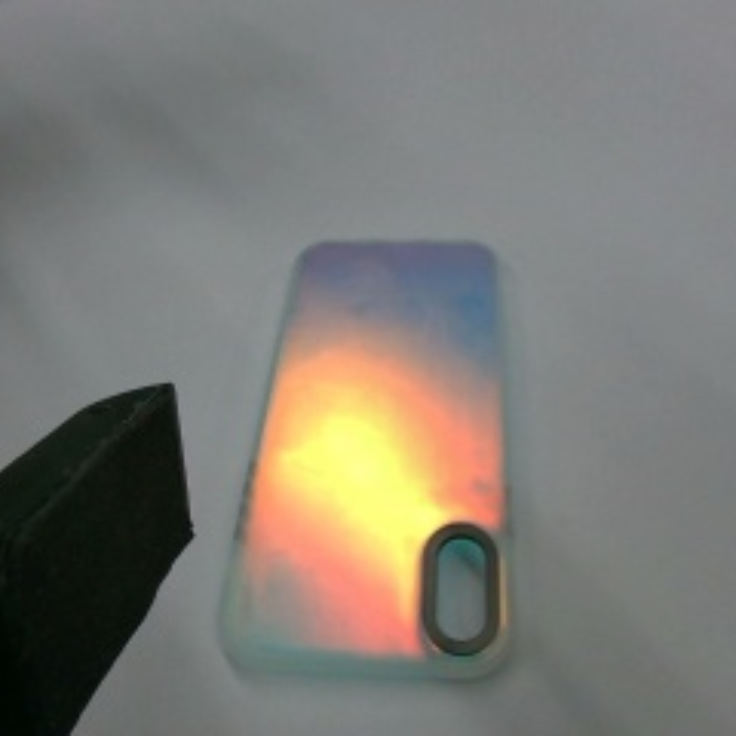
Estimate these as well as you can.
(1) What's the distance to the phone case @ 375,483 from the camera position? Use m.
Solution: 0.199 metres.
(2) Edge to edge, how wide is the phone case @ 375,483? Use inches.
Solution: 3.0 inches, roughly.
